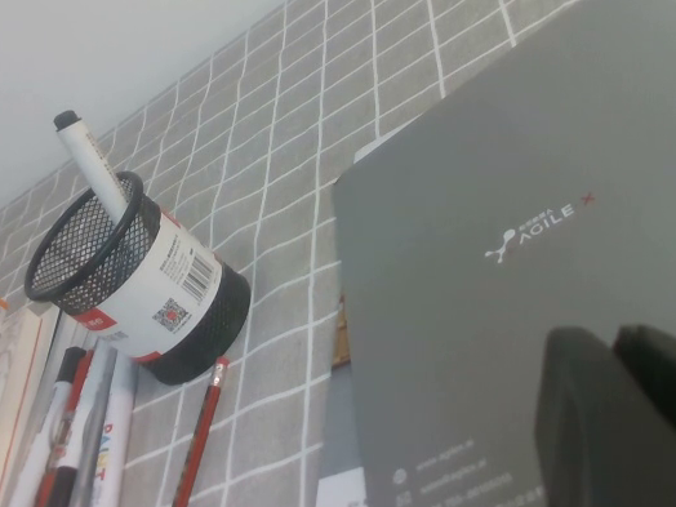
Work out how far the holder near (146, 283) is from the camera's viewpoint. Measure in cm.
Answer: 38.9
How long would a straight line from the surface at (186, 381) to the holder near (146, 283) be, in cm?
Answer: 7.9
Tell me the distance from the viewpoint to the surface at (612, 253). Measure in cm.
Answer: 30.5
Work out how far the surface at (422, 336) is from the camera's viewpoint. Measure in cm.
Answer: 34.3
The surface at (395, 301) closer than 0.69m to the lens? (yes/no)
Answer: yes
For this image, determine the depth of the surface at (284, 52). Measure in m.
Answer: 0.657
